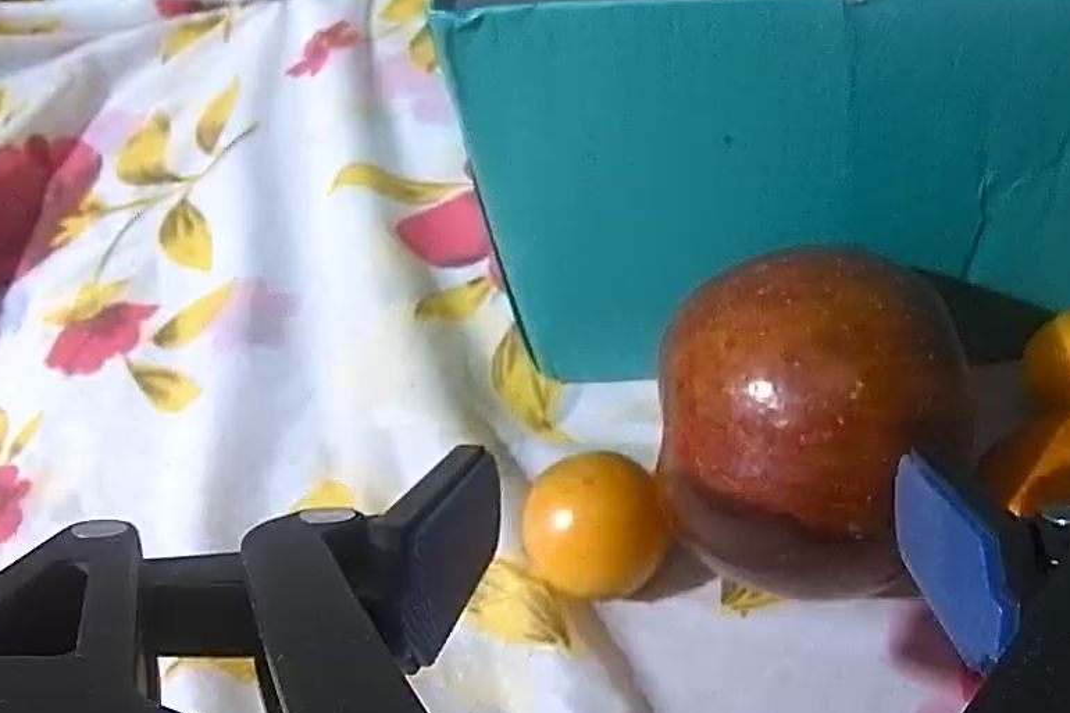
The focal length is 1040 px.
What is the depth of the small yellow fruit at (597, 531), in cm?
21.5
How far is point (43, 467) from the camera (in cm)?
24.9
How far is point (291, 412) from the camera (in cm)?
25.7
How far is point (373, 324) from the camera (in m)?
0.27
